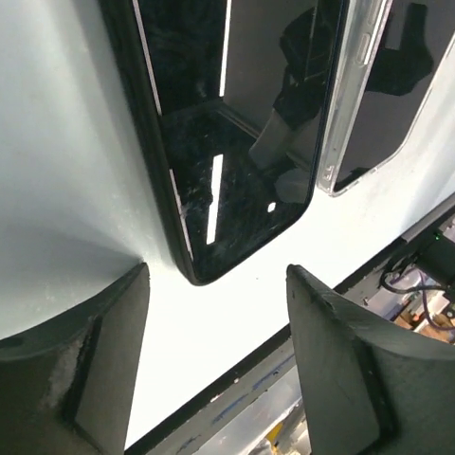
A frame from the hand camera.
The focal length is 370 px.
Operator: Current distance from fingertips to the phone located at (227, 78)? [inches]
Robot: 3.0
